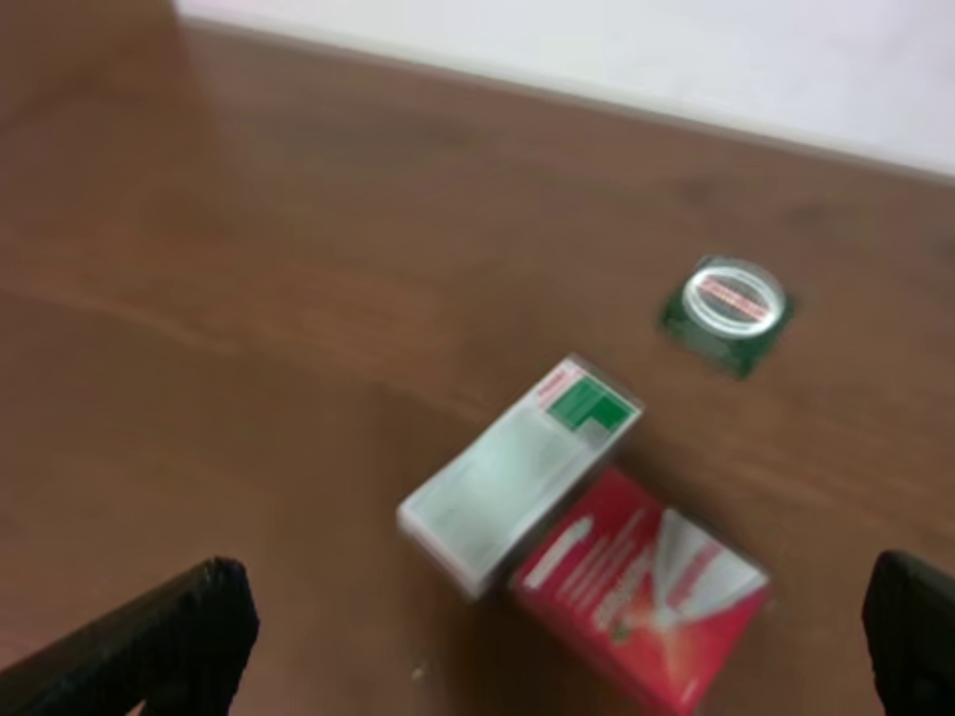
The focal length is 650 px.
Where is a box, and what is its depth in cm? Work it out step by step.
Location: (633, 585)
Opposite edges: (551, 531), (728, 652)
Span in pixels = √((728 - 551)² + (652 - 531)²) = 214 px
Physical span ≈ 8.7 cm
Distance = focal length × physical span / span in pixels = 650 × 8.7 / 214 = 26.4 cm
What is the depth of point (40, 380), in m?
0.355
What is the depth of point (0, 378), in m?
0.354
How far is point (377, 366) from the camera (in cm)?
37.3
